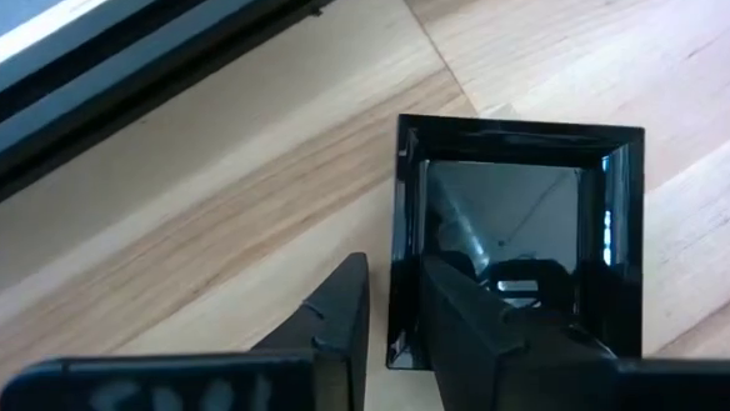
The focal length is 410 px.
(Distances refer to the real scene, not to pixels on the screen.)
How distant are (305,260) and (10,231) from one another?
7.9 centimetres

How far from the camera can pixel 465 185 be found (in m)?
0.107

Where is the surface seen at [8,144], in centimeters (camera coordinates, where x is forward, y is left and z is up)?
(9.5, 8.5, 1.5)

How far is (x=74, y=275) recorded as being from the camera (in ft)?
0.351

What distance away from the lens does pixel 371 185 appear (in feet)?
0.361

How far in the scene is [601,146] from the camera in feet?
0.330

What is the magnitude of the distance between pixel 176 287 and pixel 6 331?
0.046 meters

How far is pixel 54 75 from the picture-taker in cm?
9.3

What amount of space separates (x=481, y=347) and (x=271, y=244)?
6.3cm

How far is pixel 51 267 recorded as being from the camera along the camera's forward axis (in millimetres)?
107

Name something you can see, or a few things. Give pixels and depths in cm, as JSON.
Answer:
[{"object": "glossy black square mini plate", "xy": [516, 224], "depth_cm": 10.7}]

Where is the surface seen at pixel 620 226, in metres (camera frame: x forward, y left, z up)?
(0.100, -0.063, -0.005)

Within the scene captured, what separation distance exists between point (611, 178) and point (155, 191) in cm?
11.9

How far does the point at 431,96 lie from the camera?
11.1 cm

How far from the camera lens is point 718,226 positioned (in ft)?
0.370
